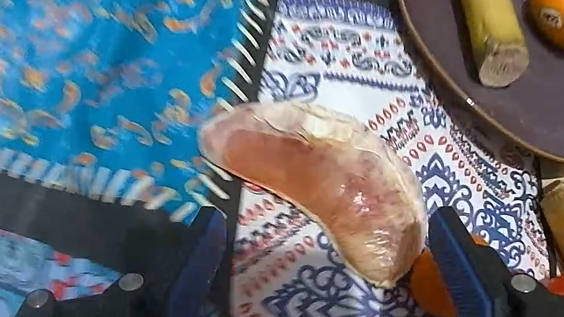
To move the dark round plate near (555,105) toward the middle of the image, do I slide it left or right?
left
If the image were flipped top to bottom before planning, on which side, right or left, would the dark round plate near (555,105) appear?
right
